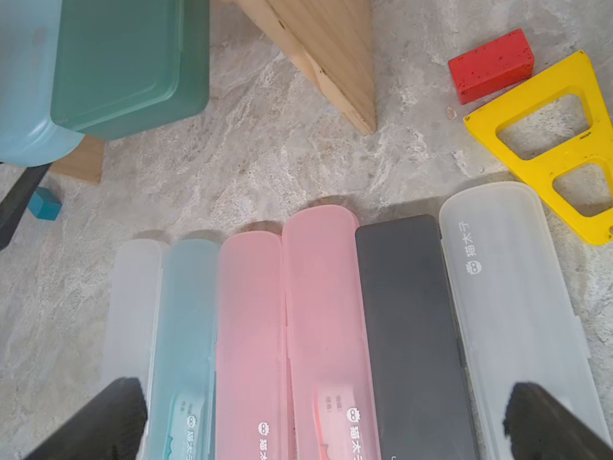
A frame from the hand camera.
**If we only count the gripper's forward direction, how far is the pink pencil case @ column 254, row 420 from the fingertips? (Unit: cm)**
15.8 centimetres.

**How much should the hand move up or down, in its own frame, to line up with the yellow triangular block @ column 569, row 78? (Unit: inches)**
0.8 inches up.

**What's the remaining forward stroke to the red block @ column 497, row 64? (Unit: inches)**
9.8 inches.

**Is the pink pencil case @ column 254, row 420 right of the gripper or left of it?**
Left.

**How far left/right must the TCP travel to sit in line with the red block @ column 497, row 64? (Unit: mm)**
137 millimetres right.

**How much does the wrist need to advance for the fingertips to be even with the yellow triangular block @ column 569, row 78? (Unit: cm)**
23.5 centimetres.

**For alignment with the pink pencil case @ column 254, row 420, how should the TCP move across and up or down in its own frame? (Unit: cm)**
6.4 centimetres left, 25.1 centimetres down.

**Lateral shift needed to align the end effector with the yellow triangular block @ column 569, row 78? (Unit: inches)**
7.4 inches right.

